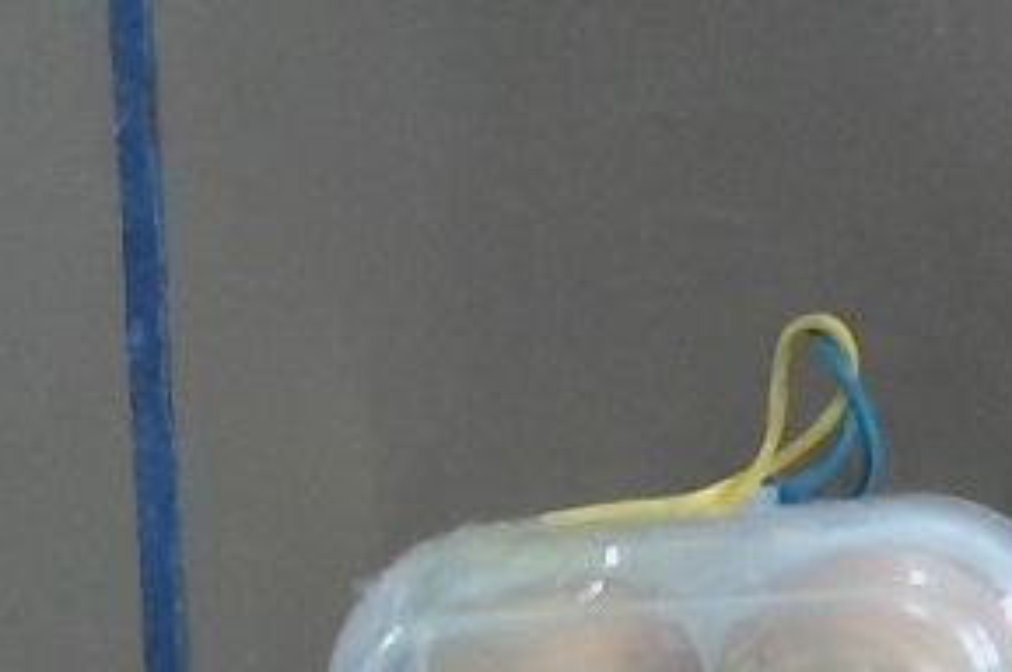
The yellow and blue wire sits 26 cm from the camera.
